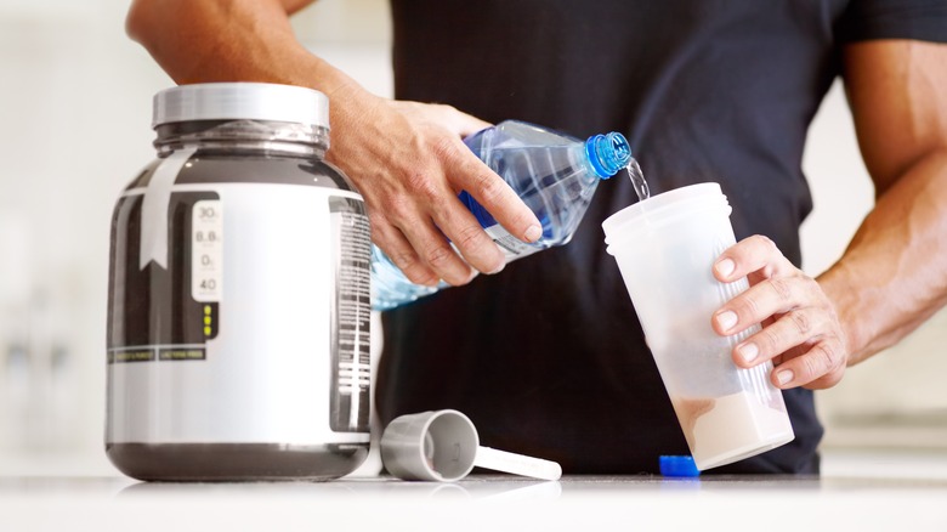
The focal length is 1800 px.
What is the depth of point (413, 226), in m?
1.34
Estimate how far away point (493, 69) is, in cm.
171.6
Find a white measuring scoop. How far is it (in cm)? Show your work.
Location: (449, 450)
Opposite edges: (381, 439), (561, 469)
Span in the image = sqrt((561 - 381)^2 + (469 - 439)^2) = 182 px
Actual span: about 12.3 cm
Depth = focal length * actual span / span in the image = 1800 * 12.3 / 182 = 121.6 cm
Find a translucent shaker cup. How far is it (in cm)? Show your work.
Location: (685, 329)
Opposite edges: (653, 198), (741, 458)
Span in the image = sqrt((741 - 653)^2 + (458 - 198)^2) = 274 px
Actual span: about 19.4 cm
Depth = focal length * actual span / span in the image = 1800 * 19.4 / 274 = 127.4 cm
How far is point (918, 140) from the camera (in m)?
1.75
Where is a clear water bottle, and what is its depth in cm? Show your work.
Location: (534, 181)
Opposite edges: (372, 295), (617, 133)
Span in the image = sqrt((617 - 372)^2 + (295 - 133)^2) = 294 px
Actual span: about 23.1 cm
Depth = focal length * actual span / span in the image = 1800 * 23.1 / 294 = 141.4 cm
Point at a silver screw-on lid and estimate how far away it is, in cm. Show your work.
Location: (240, 103)
Opposite edges: (154, 102), (328, 105)
Span in the image = sqrt((328 - 154)^2 + (105 - 102)^2) = 174 px
Actual span: about 10.6 cm
Depth = focal length * actual span / span in the image = 1800 * 10.6 / 174 = 109.7 cm
